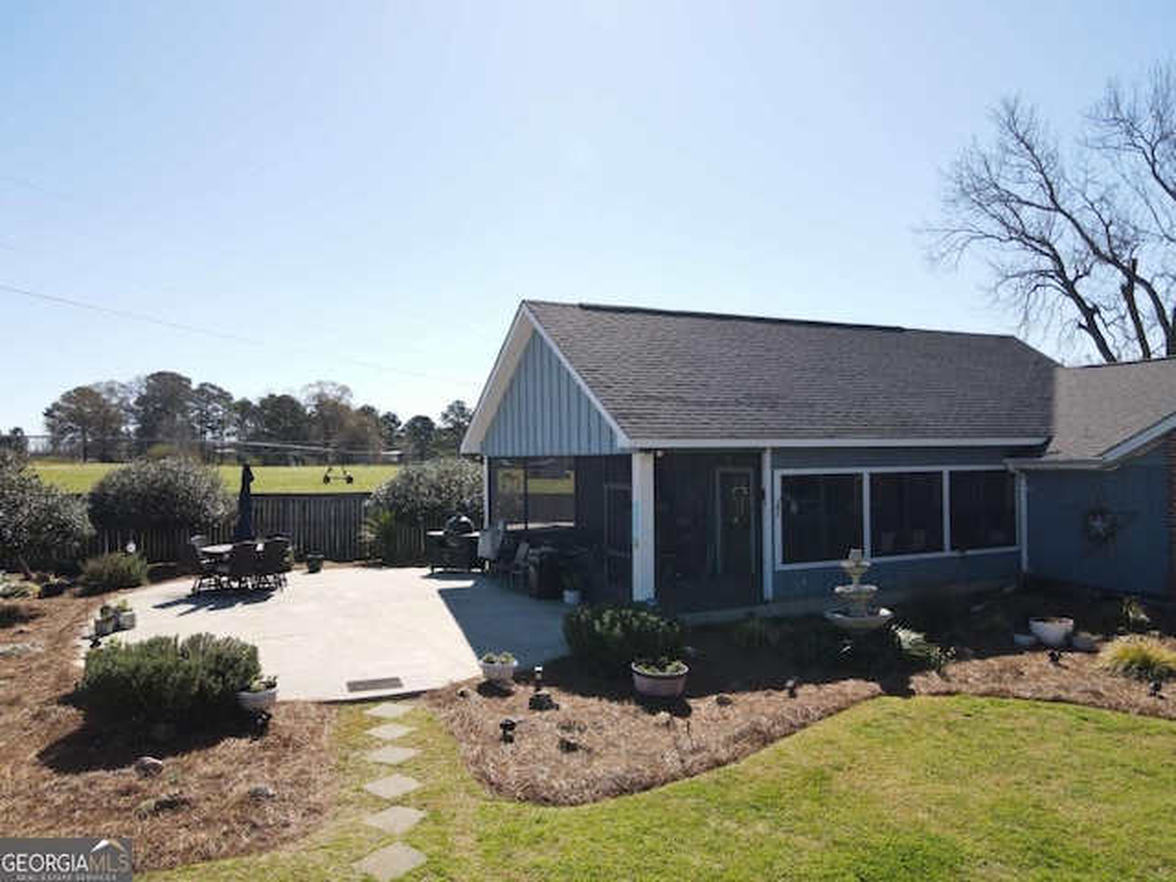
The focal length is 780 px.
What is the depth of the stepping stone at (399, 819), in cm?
499.2
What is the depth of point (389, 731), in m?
6.762
